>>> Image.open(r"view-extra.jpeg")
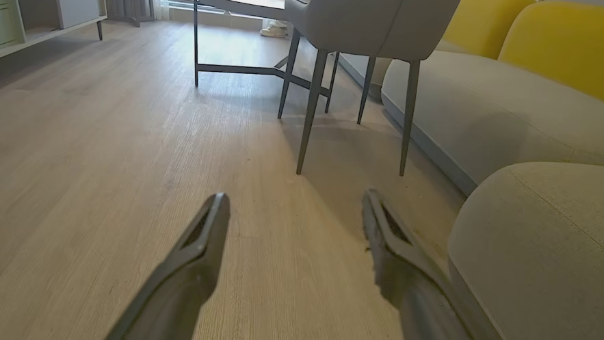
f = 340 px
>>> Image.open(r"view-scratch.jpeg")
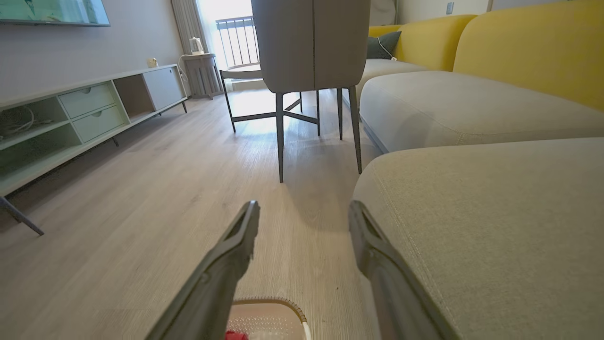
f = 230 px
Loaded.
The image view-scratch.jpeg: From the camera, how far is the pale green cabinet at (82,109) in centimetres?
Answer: The camera is 145 cm from the pale green cabinet at (82,109).
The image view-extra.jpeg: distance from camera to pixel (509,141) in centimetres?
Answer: Estimated at 91 cm.
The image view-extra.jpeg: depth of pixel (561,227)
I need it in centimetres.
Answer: I'd say 49 cm.
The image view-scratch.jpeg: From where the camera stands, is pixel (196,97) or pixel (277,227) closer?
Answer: The nearer one is pixel (277,227).
